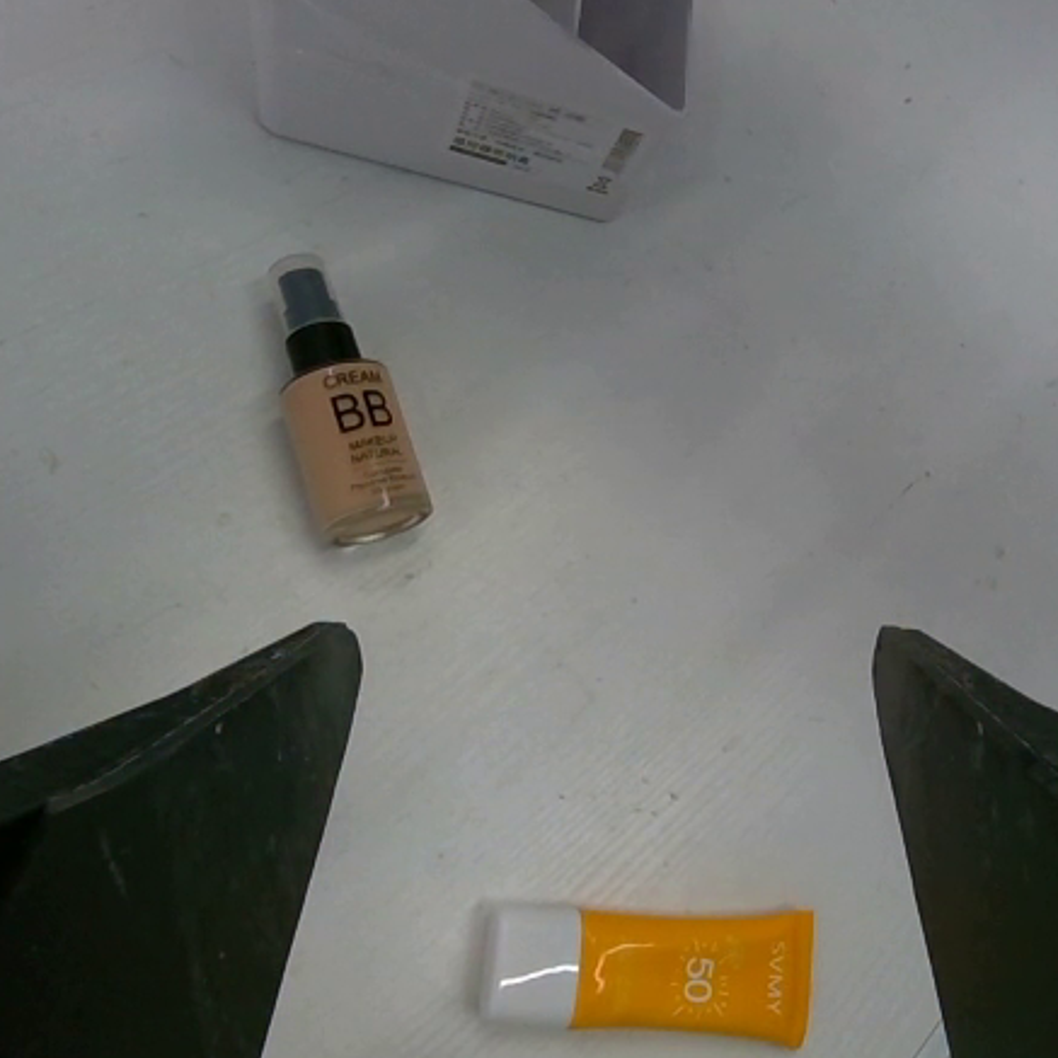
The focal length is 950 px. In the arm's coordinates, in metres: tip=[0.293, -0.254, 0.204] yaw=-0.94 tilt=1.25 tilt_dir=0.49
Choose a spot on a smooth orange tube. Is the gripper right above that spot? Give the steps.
Smooth orange tube: at (698, 974)
Going straight down, the gripper lands at: (421, 763)
Gap right in the picture ≈ 0.091 m
Gap up in the picture ≈ -0.065 m
Picture right, in the arm's axes = (cos(yaw), sin(yaw)) = (cos(-0.94), sin(-0.94)) = (0.590, -0.808)
Picture up, in the arm's axes = (-sin(yaw), cos(yaw)) = (0.808, 0.590)
Move = gap right × picture right + gap up × picture up = 0.091 × (0.590, -0.808) + (-0.065) × (0.808, 0.590) = (0.001, -0.112) m
Goal = tip + move = (0.293, -0.254) + (0.001, -0.112) = (0.294, -0.366) m
Distance to move = √(0.001² + (-0.112)²) = 0.112 m
Lined up (within 0.02 m)? 0.112 ≥ 0.02, so no
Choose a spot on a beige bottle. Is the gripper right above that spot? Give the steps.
Beige bottle: at (354, 449)
Going straight down, the gripper lands at: (421, 763)
Gap right in the picture ≈ -0.034 m
Gap up in the picture ≈ 0.091 m
Picture right, in the arm's axes = (cos(yaw), sin(yaw)) = (cos(-0.94), sin(-0.94)) = (0.590, -0.808)
Picture up, in the arm's axes = (-sin(yaw), cos(yaw)) = (0.808, 0.590)
Move = gap right × picture right + gap up × picture up = -0.034 × (0.590, -0.808) + 0.091 × (0.808, 0.590) = (0.053, 0.081) m
Goal = tip + move = (0.293, -0.254) + (0.053, 0.081) = (0.346, -0.173) m
Distance to move = √(0.053² + 0.081²) = 0.097 m
Lined up (within 0.02 m)? 0.097 ≥ 0.02, so no
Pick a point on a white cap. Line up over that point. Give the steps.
White cap: at (531, 938)
Going straight down, the gripper lands at: (421, 763)
Gap right in the picture ≈ 0.035 m
Gap up in the picture ≈ -0.053 m
Picture right, in the arm's axes = (cos(yaw), sin(yaw)) = (cos(-0.94), sin(-0.94)) = (0.590, -0.808)
Picture up, in the arm's axes = (-sin(yaw), cos(yaw)) = (0.808, 0.590)
Move = gap right × picture right + gap up × picture up = 0.035 × (0.590, -0.808) + (-0.053) × (0.808, 0.590) = (-0.022, -0.060) m
Goal = tip + move = (0.293, -0.254) + (-0.022, -0.060) = (0.271, -0.314) m
Distance to move = √((-0.022)² + (-0.060)²) = 0.064 m
Already lined up (within 0.02 m)? 0.064 ≥ 0.02, so no
